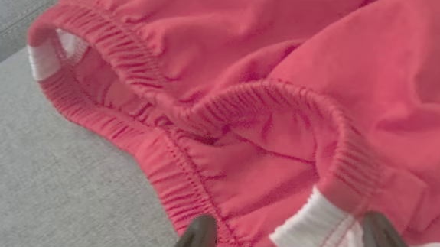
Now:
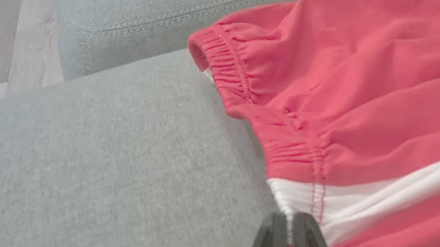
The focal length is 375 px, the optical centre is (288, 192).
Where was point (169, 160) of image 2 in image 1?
out of view
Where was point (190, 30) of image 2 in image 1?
[6, 51]
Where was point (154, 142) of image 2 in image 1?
out of view
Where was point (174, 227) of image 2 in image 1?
out of view
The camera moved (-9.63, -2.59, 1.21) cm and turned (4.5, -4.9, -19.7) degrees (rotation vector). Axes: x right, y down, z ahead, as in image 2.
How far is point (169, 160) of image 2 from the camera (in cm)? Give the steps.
In image 1: out of view, so can't triangulate
Estimated depth ≈ 19.4 cm
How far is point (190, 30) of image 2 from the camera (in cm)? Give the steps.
In image 1: (6, 51)
Lens distortion: too large to triangulate
Estimated depth ≈ 41.7 cm
